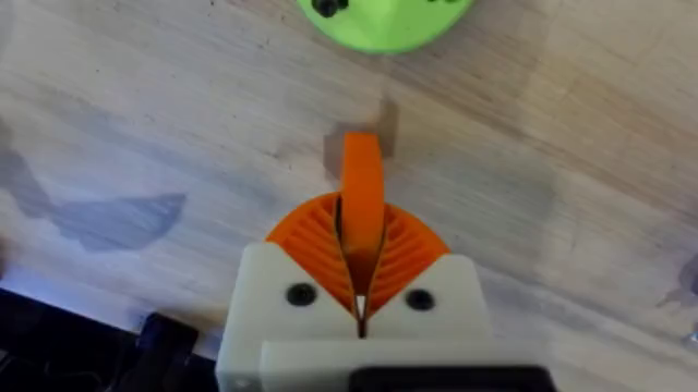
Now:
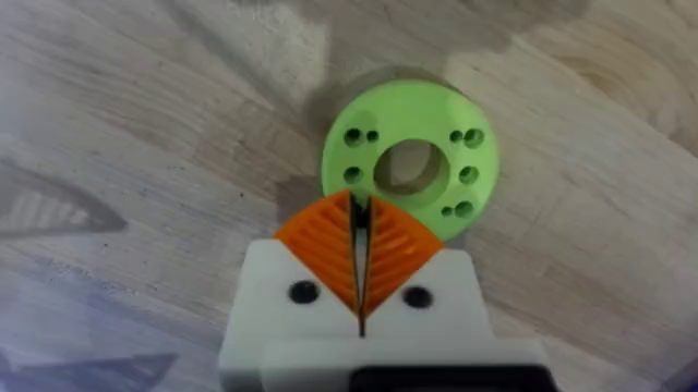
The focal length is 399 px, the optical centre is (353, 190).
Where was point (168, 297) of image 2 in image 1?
[165, 126]
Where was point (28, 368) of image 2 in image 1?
[66, 198]
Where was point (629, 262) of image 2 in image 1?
[675, 69]
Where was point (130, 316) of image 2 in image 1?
[136, 146]
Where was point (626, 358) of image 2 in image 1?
[667, 197]
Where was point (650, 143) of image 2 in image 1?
out of view
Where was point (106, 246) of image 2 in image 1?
[99, 71]
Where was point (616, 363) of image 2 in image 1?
[654, 202]
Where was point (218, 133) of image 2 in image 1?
out of view
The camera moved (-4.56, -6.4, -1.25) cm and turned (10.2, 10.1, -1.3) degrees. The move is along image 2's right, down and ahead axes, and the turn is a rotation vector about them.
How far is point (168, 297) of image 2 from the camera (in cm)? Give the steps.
In image 1: (165, 126)
Lens distortion: small
Corrected for the turn = (165, 126) rotated by (-10.2, -10.1, 1.3) degrees = (75, 189)
Parallax in y = 189 - 297 = -108 px
Pixels from centre = 189 - 190 = -1 px
Depth = (focal length * move down - pixels from centre * move ahead) / parallax = (399 * (-6.4) - (-1) * (-1.25)) / (-108) = (-2553.6 - 1.25) / (-108) = -2554.85 / (-108) = 23.7 cm
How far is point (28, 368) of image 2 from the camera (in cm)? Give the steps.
In image 1: (66, 198)
Lens distortion: small
Corrected for the turn = (66, 198) rotated by (-10.2, -10.1, 1.3) degrees = (-67, 269)
Parallax in y = 269 - 368 = -99 px
Pixels from centre = 269 - 190 = 79 px
Depth = (focal length * move down - pixels from centre * move ahead) / parallax = (399 * (-6.4) - 79 * (-1.25)) / (-99) = (-2553.6 - (-98.75)) / (-99) = -2454.85 / (-99) = 24.8 cm
